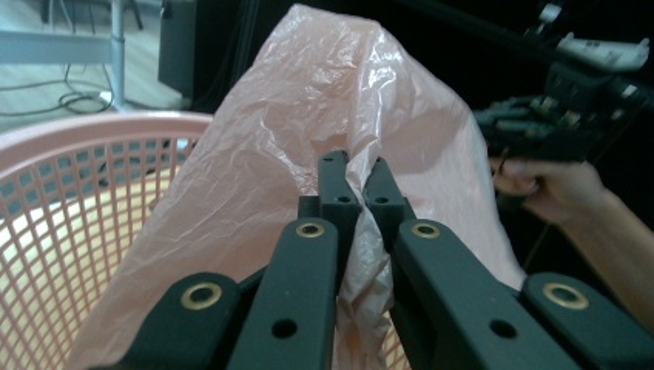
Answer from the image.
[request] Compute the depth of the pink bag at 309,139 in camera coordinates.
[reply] Roughly 15.7 cm.
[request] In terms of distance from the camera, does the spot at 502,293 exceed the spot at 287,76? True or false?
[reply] false
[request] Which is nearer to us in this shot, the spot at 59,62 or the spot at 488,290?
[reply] The nearer one is the spot at 488,290.
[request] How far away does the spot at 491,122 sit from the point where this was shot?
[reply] Its depth is about 29.4 cm.
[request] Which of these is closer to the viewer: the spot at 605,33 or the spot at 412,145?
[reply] the spot at 412,145
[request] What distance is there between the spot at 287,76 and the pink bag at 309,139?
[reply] Roughly 4.3 cm.
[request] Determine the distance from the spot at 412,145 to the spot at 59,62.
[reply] Roughly 205.4 cm.
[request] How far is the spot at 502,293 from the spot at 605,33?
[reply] Somewhere around 119.9 cm.
